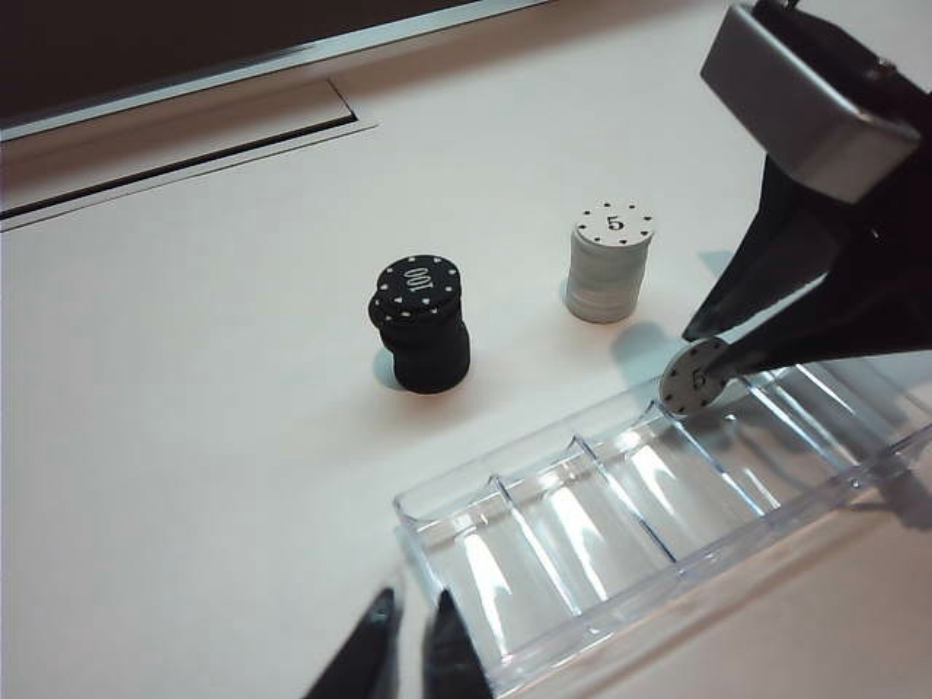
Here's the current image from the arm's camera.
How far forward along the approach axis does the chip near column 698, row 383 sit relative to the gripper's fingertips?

0.177 metres

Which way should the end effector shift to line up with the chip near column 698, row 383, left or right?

right

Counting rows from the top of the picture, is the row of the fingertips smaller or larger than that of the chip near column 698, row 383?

larger

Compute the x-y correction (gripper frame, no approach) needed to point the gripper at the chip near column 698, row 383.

right: 0.101 metres; down: 0.070 metres

